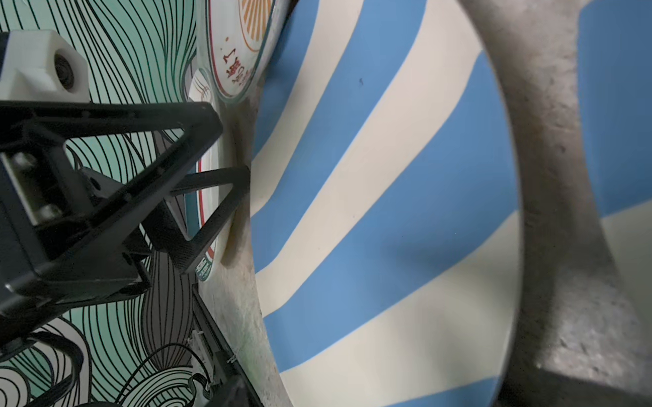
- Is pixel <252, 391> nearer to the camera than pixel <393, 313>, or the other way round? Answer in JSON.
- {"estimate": "pixel <393, 313>"}
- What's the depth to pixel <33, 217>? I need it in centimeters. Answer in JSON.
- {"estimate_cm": 12.9}
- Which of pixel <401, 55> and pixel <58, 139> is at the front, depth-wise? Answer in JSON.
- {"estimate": "pixel <401, 55>"}
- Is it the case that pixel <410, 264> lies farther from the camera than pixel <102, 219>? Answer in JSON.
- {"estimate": false}
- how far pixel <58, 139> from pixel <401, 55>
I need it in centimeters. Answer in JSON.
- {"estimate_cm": 13.6}
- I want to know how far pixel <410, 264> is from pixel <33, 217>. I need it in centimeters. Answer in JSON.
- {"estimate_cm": 13.0}
